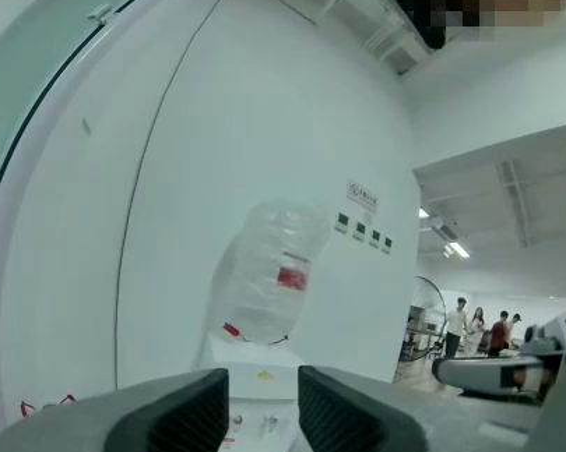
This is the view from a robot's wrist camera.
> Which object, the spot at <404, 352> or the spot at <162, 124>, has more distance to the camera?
spot at <404, 352>
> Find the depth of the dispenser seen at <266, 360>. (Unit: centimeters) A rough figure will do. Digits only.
51
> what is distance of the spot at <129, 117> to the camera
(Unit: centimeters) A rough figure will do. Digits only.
68
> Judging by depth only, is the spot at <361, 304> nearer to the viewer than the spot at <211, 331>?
no
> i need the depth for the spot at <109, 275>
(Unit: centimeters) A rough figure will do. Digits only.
56
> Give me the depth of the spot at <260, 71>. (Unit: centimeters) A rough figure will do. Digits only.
102
